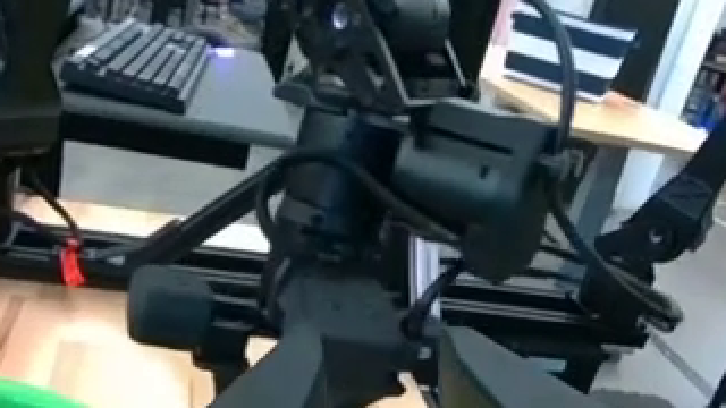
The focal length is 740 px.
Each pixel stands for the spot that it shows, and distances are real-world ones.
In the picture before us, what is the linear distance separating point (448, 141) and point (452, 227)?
0.039 meters

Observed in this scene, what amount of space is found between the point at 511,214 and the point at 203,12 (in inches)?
145.95

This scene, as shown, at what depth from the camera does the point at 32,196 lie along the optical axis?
0.717 meters

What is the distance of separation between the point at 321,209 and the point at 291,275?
3.5cm

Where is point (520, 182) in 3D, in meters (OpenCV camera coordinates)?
(0.066, -0.009, 0.318)

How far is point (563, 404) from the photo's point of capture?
79 millimetres

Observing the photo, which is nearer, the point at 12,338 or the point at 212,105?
the point at 12,338

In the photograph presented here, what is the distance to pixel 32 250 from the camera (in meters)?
0.588

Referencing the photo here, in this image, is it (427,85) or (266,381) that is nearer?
(266,381)

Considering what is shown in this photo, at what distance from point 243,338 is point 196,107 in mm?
634

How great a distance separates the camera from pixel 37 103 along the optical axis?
542 millimetres

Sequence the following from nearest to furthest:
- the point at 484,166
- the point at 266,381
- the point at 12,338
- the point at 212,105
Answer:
the point at 266,381
the point at 484,166
the point at 12,338
the point at 212,105

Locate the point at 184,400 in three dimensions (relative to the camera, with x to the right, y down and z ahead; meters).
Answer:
(-0.121, 0.133, 0.488)

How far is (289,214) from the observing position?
1.192ft

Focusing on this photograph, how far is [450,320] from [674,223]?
22.4cm

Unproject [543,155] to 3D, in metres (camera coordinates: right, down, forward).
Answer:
(0.077, -0.021, 0.324)

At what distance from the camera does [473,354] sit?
0.095 metres

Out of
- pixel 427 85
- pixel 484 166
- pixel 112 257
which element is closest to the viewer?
pixel 484 166

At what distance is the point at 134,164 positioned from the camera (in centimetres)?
96.9

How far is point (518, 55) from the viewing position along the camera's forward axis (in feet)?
8.197

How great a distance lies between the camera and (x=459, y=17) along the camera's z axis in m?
0.582

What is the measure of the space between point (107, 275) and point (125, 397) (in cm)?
15.1

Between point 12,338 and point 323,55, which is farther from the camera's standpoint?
point 12,338
